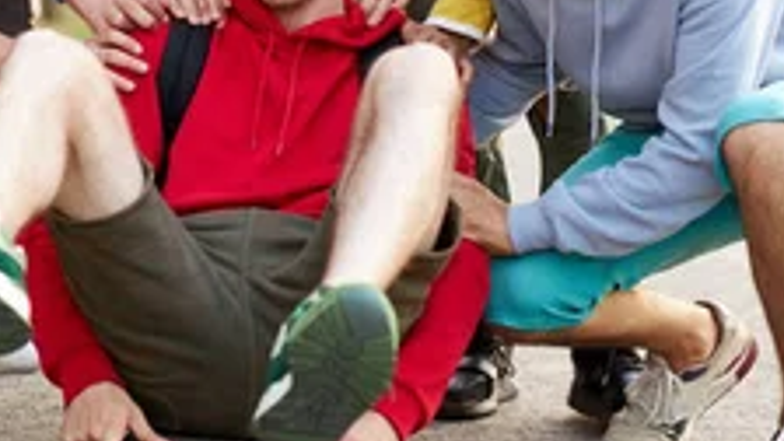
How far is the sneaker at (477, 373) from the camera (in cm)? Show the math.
Edges: (492, 330), (441, 421)
Physical span across the view ~ 22.3 cm
Span in pixels = sqrt((492 - 441)**2 + (421 - 330)**2) = 104 px
Focal length ~ 2610 px
Depth = focal length * physical span / span in pixels = 2610 * 22.3 / 104 = 559.6 cm
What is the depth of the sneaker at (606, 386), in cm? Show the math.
Edges: (605, 346), (605, 426)
Physical span across the view ~ 16.7 cm
Span in pixels = 426 - 346 = 80 px
Depth = focal length * physical span / span in pixels = 2610 * 16.7 / 80 = 544.8 cm
